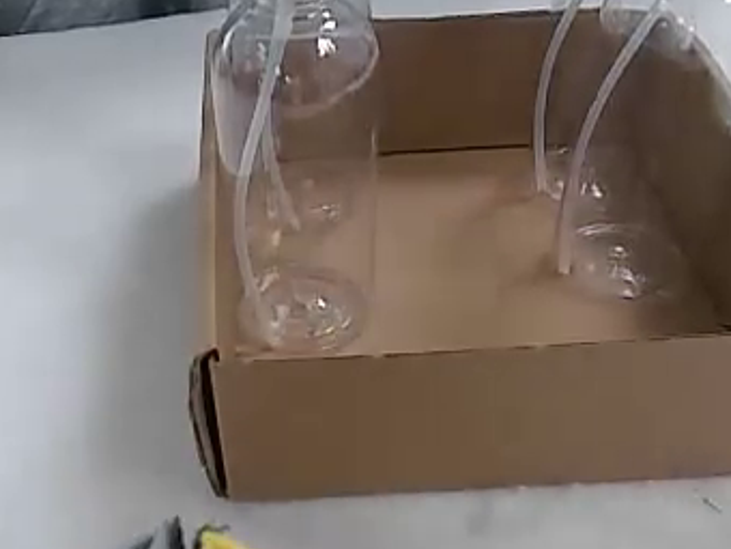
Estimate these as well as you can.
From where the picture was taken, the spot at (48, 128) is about 17.4 in away.
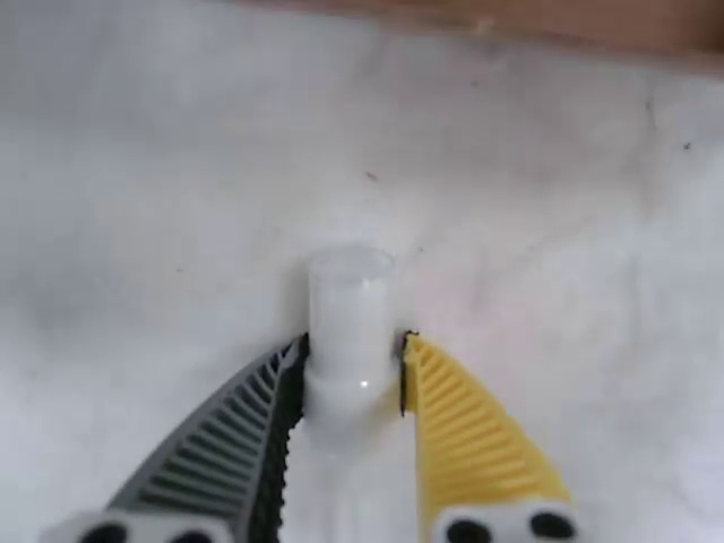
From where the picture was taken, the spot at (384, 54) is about 4.9 in away.
